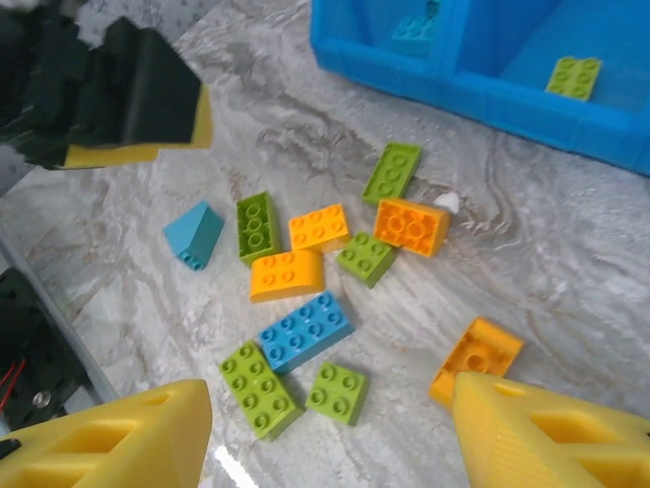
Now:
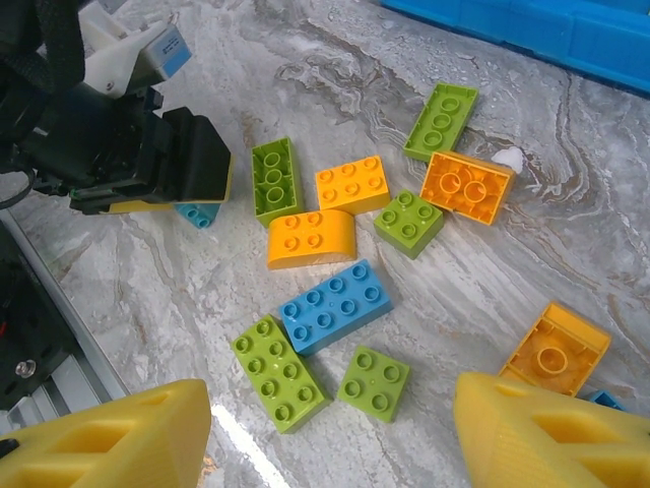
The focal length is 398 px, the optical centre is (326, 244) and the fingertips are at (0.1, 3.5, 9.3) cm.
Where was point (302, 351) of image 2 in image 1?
[277, 369]
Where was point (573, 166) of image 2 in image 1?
[499, 205]
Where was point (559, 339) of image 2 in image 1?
[482, 346]
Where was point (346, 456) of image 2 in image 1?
[316, 458]
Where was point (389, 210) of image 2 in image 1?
[348, 248]
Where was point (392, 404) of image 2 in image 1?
[350, 408]
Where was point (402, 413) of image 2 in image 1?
[362, 418]
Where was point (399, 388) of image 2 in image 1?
[356, 395]
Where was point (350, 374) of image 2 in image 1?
[316, 385]
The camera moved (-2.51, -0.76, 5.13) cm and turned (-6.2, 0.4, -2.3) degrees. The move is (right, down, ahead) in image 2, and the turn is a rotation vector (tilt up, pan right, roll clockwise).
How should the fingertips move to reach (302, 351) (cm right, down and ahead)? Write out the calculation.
In image 1: (277, 369)
Lens distortion: small
With the camera's turn undone = (277, 369) rotated by (6.2, -0.4, 2.3) degrees = (272, 321)
Shift in x = 272 - 302 = -30 px
Pixels from centre = 272 - 326 = -54 px
Depth = (focal length * move right - pixels from centre * move ahead) / shift = (398 * (-2.51) - (-54) * 5.13) / (-30) = (-998.98 - (-277.02)) / (-30) = -721.96 / (-30) = 24.1 cm
Right of the camera = (x - centre x) * depth / focal length = (302 - 326) * 24.1 / 398 = -1.5 cm
Down from the camera = (y - centre y) * depth / focal length = (351 - 244) * 24.1 / 398 = 6.5 cm
Offset = (right, down, depth) - fingertips = (-1.5, 6.5, 24.1) - (0.1, 3.5, 9.3) = (-1.6, 3.0, 14.8) cm
Between the fingers? no
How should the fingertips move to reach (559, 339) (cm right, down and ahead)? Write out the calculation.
In image 1: (482, 346)
Lens distortion: small
With the camera's turn undone = (482, 346) rotated by (6.2, -0.4, 2.3) degrees = (472, 307)
Shift in x = 472 - 559 = -87 px
Pixels from centre = 472 - 326 = 146 px
Depth = (focal length * move right - pixels from centre * move ahead) / shift = (398 * (-2.51) - 146 * 5.13) / (-87) = (-998.98 - 748.98) / (-87) = -1747.96 / (-87) = 20.1 cm
Right of the camera = (x - centre x) * depth / focal length = (559 - 326) * 20.1 / 398 = 11.8 cm
Down from the camera = (y - centre y) * depth / focal length = (339 - 244) * 20.1 / 398 = 4.8 cm
Offset = (right, down, depth) - fingertips = (11.8, 4.8, 20.1) - (0.1, 3.5, 9.3) = (11.7, 1.3, 10.8) cm
Between the fingers? no
